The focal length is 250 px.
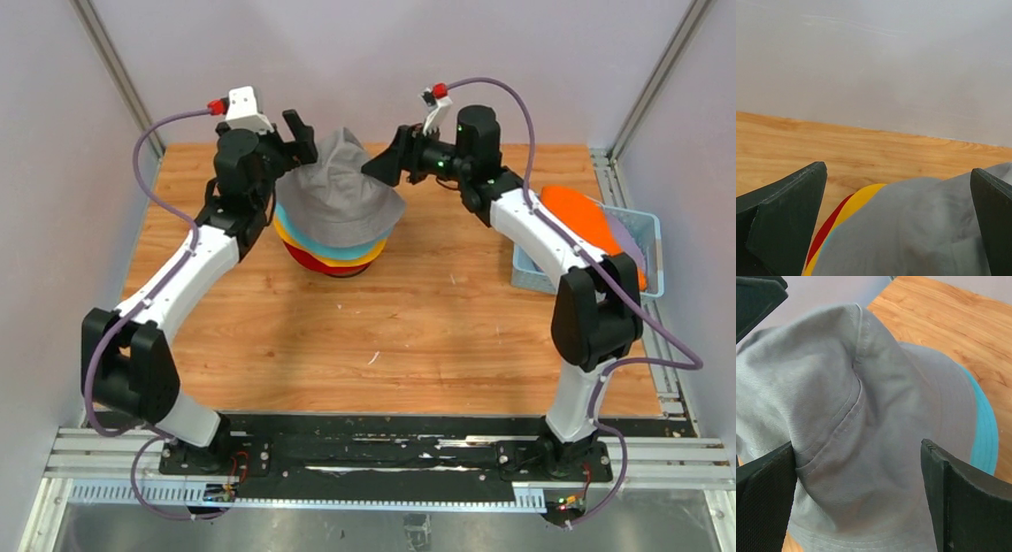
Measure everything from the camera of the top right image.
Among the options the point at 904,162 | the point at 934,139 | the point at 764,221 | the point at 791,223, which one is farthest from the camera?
the point at 934,139

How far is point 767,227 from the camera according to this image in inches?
3.48

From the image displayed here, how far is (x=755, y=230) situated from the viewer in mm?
82

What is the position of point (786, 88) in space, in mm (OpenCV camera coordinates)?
(-160, -92, 479)

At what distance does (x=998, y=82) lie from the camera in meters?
0.463

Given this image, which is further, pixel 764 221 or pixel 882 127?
pixel 882 127

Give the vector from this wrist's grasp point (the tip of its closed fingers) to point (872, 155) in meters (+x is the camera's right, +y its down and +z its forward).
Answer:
(-0.016, 0.017, 0.382)

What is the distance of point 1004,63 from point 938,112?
0.161 metres

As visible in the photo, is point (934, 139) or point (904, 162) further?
point (934, 139)

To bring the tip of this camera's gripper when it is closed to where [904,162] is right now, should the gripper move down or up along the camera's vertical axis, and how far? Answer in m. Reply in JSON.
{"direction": "down", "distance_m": 0.034}

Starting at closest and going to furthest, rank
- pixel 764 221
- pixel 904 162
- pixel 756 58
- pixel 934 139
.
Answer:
pixel 764 221, pixel 756 58, pixel 904 162, pixel 934 139

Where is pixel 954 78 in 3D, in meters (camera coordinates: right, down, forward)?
(0.153, -0.112, 0.456)

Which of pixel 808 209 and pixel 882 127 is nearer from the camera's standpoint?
pixel 808 209

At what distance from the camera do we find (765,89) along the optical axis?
479 mm

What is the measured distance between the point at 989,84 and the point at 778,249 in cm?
47.5

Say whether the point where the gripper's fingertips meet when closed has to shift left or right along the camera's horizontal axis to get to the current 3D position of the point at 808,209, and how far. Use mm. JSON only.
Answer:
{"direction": "left", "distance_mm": 47}

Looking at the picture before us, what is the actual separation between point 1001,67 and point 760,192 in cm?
45.9

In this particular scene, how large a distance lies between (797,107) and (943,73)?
0.296m

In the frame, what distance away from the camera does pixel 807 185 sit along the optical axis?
124 millimetres

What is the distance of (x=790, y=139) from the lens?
514 millimetres

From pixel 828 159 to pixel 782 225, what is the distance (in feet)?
1.335

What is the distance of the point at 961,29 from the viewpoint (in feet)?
1.247

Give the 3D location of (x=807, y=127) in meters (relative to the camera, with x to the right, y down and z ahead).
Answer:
(-0.138, -0.021, 0.539)

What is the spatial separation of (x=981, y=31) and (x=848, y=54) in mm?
219

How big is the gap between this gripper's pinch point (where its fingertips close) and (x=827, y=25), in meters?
0.311

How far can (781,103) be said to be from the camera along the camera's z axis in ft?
1.673

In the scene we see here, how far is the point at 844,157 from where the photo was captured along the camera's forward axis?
51.3 cm
